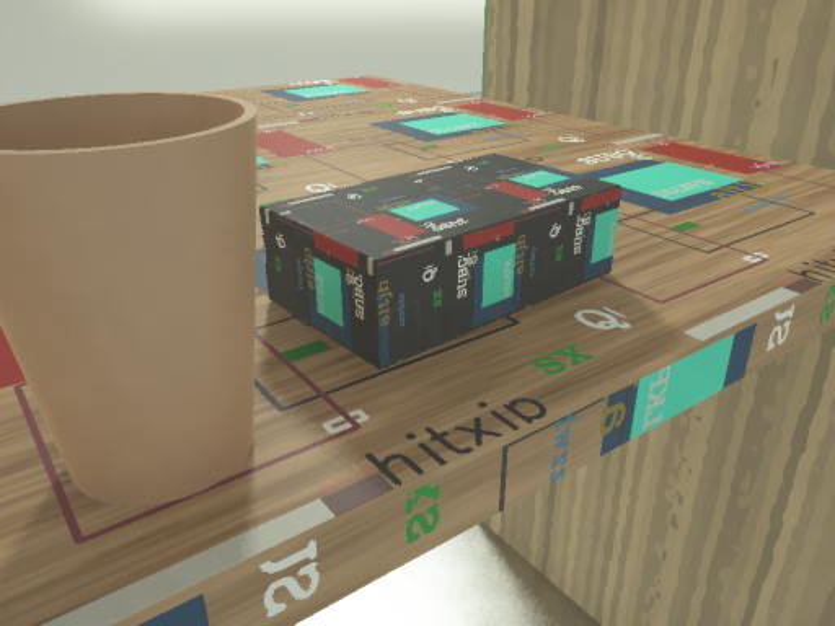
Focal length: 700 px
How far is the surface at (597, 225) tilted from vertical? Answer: ~0 degrees
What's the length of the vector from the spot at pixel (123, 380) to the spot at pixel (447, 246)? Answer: ~5 inches
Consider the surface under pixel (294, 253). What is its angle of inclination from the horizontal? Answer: ~90 degrees
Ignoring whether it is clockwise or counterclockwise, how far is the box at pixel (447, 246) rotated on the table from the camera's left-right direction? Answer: ~40 degrees
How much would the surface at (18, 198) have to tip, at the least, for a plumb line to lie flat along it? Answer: ~7 degrees
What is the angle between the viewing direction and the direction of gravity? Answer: ~64 degrees
